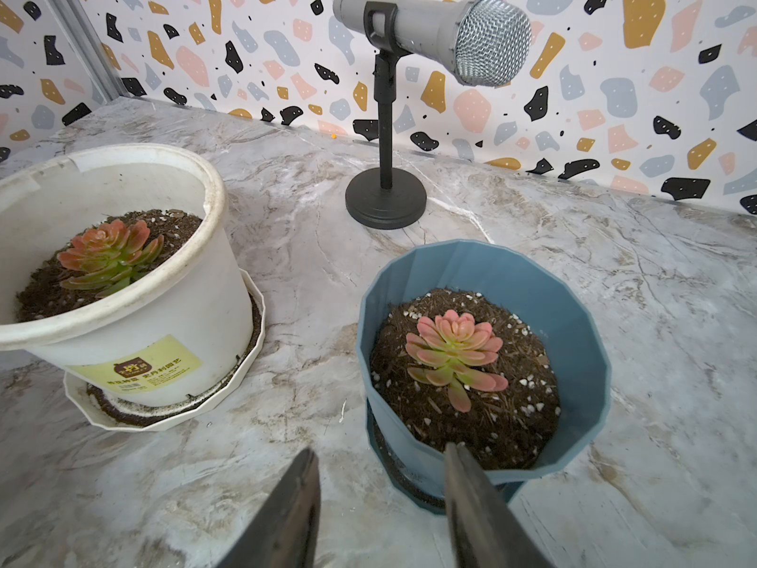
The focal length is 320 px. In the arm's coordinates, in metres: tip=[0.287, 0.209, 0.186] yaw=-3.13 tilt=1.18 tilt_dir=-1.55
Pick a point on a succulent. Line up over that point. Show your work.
Succulent: at (453, 354)
Going straight down, the gripper lands at: (385, 532)
Offset right in the picture ≈ 0.041 m
Offset up in the picture ≈ 0.076 m
Picture right, in the arm's axes = (cos(yaw), sin(yaw)) = (cos(-3.13), sin(-3.13)) = (-1.000, -0.012)
Picture up, in the arm's axes = (-sin(yaw), cos(yaw)) = (0.012, -1.000)
Move = offset right · picture right + offset up · picture up = 0.041 · (-1.000, -0.012) + 0.076 · (0.012, -1.000) = (-0.040, -0.076) m
Target = tip + move = (0.287, 0.209) + (-0.040, -0.076) = (0.247, 0.133) m
Distance to move = √((-0.040)² + (-0.076)²) = 0.086 m
Lined up before the move (within 0.02 m)? 0.086 ≥ 0.02, so no
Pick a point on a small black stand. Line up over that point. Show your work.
Small black stand: at (386, 133)
Going straight down, the gripper lands at: (385, 532)
Offset right in the picture ≈ -0.003 m
Offset up in the picture ≈ 0.334 m
Picture right, in the arm's axes = (cos(yaw), sin(yaw)) = (cos(-3.13), sin(-3.13)) = (-1.000, -0.012)
Picture up, in the arm's axes = (-sin(yaw), cos(yaw)) = (0.012, -1.000)
Move = offset right · picture right + offset up · picture up = -0.003 · (-1.000, -0.012) + 0.334 · (0.012, -1.000) = (0.007, -0.334) m
Target = tip + move = (0.287, 0.209) + (0.007, -0.334) = (0.294, -0.125) m
Distance to move = √(0.007² + (-0.334)²) = 0.334 m
Lined up before the move (within 0.02 m)? 0.334 ≥ 0.02, so no
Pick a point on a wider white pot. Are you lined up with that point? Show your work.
Wider white pot: at (172, 315)
Going straight down, the gripper lands at: (385, 532)
Offset right in the picture ≈ -0.136 m
Offset up in the picture ≈ 0.092 m
Picture right, in the arm's axes = (cos(yaw), sin(yaw)) = (cos(-3.13), sin(-3.13)) = (-1.000, -0.012)
Picture up, in the arm's axes = (-sin(yaw), cos(yaw)) = (0.012, -1.000)
Move = offset right · picture right + offset up · picture up = -0.136 · (-1.000, -0.012) + 0.092 · (0.012, -1.000) = (0.137, -0.090) m
Target = tip + move = (0.287, 0.209) + (0.137, -0.090) = (0.424, 0.119) m
Distance to move = √(0.137² + (-0.090)²) = 0.164 m
Lined up (within 0.02 m)? 0.164 ≥ 0.02, so no
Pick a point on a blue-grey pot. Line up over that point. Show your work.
Blue-grey pot: at (576, 315)
Going straight down, the gripper lands at: (385, 532)
Offset right in the picture ≈ 0.114 m
Offset up in the picture ≈ 0.090 m
Picture right, in the arm's axes = (cos(yaw), sin(yaw)) = (cos(-3.13), sin(-3.13)) = (-1.000, -0.012)
Picture up, in the arm's axes = (-sin(yaw), cos(yaw)) = (0.012, -1.000)
Move = offset right · picture right + offset up · picture up = 0.114 · (-1.000, -0.012) + 0.090 · (0.012, -1.000) = (-0.113, -0.091) m
Target = tip + move = (0.287, 0.209) + (-0.113, -0.091) = (0.174, 0.118) m
Distance to move = √((-0.113)² + (-0.091)²) = 0.145 m
Lined up before the move (within 0.02 m)? 0.145 ≥ 0.02, so no
